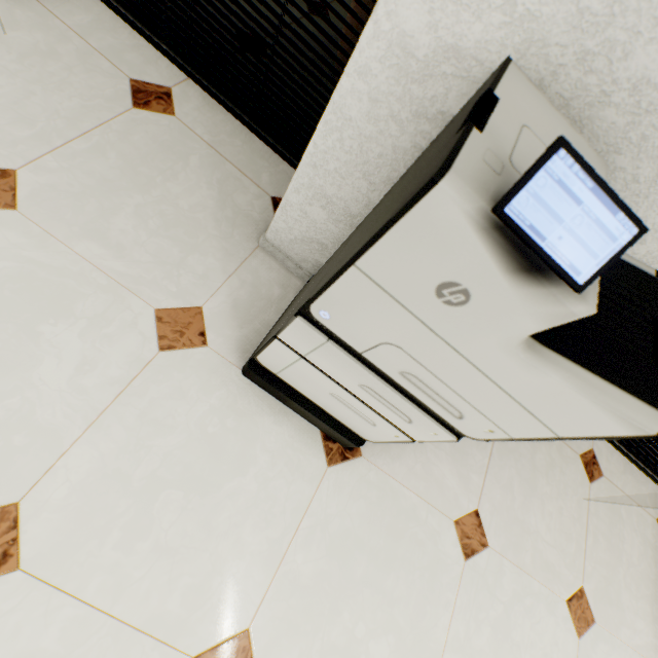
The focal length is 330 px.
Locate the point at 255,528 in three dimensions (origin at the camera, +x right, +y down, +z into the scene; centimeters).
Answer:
(-25, 67, 110)

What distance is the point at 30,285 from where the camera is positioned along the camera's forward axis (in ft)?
3.40

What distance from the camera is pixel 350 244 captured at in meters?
0.75

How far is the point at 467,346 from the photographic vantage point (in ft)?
1.82

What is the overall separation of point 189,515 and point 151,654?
336 mm

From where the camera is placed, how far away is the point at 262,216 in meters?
1.49

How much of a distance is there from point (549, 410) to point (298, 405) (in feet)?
2.62

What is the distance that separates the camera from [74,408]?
99 cm

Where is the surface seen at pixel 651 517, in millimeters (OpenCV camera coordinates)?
(2013, 1178, 2055)

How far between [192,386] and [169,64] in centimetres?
150

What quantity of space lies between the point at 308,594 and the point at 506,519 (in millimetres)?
1017

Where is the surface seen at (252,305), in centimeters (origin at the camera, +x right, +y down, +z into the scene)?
(-31, -9, 134)

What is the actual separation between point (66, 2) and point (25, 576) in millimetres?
2118

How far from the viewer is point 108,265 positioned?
3.78ft

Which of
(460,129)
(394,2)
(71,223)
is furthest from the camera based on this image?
(71,223)

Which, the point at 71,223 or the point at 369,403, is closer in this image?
the point at 369,403

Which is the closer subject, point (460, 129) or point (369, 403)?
point (460, 129)

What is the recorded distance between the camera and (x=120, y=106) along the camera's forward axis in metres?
1.36

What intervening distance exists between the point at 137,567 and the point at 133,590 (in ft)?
0.18

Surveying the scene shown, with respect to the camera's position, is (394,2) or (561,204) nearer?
(561,204)

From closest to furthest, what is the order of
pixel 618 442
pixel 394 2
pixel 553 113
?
pixel 553 113 → pixel 394 2 → pixel 618 442

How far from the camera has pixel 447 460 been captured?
4.99 ft

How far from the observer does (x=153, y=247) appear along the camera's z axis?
1239 millimetres
